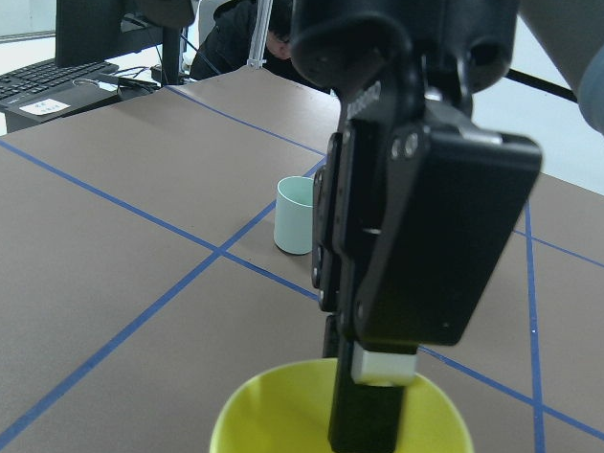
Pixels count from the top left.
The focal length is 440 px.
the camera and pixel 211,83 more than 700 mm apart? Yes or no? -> yes
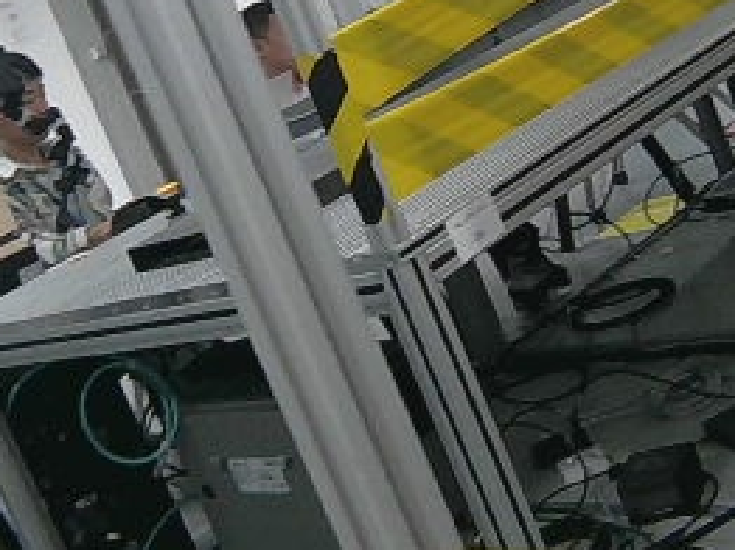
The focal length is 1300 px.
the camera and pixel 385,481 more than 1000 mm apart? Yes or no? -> no
